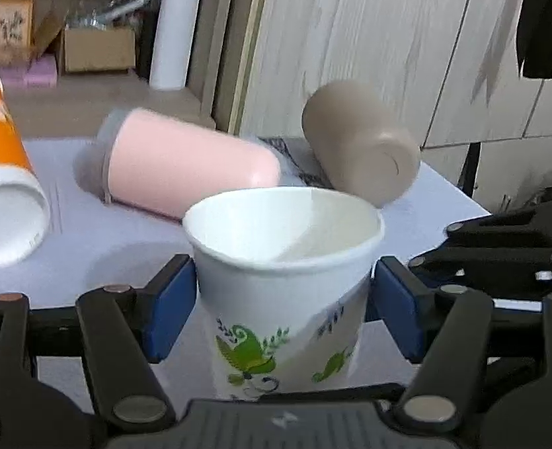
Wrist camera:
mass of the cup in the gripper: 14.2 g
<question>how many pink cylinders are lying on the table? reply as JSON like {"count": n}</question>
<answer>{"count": 1}</answer>
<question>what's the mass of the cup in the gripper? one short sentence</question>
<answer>The cup in the gripper has a mass of 14.2 g.</answer>
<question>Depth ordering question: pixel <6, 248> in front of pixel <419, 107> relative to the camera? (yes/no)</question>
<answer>Yes.</answer>
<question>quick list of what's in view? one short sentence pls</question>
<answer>A white cup with a green leaf print between black gripper fingers with blue pads, a pink cylinder, a beige cylinder, part of an orange and white object, and a cardboard box in the background.</answer>
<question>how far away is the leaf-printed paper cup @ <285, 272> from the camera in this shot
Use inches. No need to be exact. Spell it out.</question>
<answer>Five inches.</answer>
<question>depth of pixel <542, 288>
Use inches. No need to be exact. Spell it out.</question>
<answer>Six inches.</answer>
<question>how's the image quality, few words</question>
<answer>Somewhat soft, evenly lit</answer>
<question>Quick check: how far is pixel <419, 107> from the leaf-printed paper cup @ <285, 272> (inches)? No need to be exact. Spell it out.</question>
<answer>Thirty-one inches.</answer>
